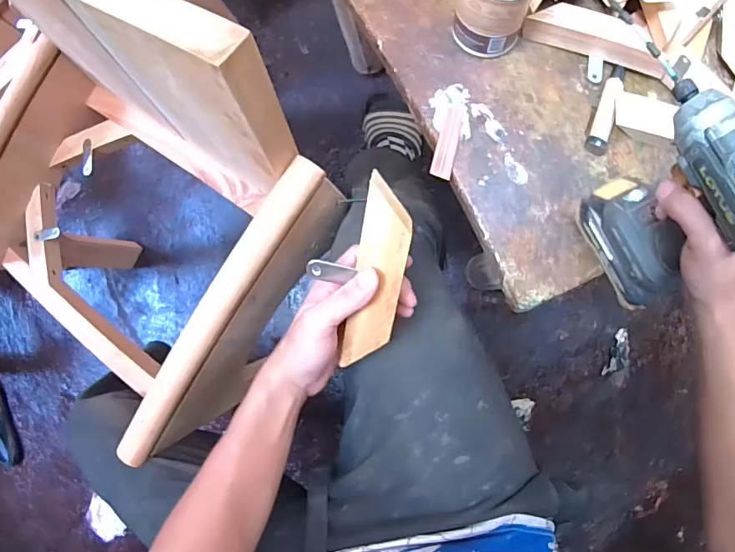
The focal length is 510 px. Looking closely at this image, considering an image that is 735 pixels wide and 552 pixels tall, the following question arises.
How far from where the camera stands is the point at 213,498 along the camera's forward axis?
34.9 cm

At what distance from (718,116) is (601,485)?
98.8cm

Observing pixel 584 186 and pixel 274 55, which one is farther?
pixel 274 55

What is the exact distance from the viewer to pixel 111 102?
670mm

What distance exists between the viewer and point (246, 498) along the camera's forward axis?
365 mm

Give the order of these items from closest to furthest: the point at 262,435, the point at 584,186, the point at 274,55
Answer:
the point at 262,435 < the point at 584,186 < the point at 274,55

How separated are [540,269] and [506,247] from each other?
42 millimetres

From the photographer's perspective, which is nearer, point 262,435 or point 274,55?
point 262,435

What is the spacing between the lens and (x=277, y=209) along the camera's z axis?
0.483m

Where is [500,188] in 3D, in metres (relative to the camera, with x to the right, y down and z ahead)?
(0.137, -0.092, 0.517)

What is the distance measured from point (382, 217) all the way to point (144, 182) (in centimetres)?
94.2

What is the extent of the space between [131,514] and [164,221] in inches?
29.86

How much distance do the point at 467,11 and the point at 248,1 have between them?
90.4cm

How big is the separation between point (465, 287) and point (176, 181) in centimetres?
68.7

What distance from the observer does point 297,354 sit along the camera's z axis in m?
0.383

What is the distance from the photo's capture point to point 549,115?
51.8 cm

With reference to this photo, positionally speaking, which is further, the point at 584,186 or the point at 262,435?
the point at 584,186

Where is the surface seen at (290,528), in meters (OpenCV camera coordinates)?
(-0.088, 0.284, 0.526)

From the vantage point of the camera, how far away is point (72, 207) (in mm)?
1171

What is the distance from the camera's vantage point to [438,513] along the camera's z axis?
17.77 inches

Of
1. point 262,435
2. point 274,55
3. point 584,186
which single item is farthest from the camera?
point 274,55

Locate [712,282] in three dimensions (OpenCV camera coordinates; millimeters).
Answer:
(242, -3, 303)

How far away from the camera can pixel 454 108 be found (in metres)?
0.523
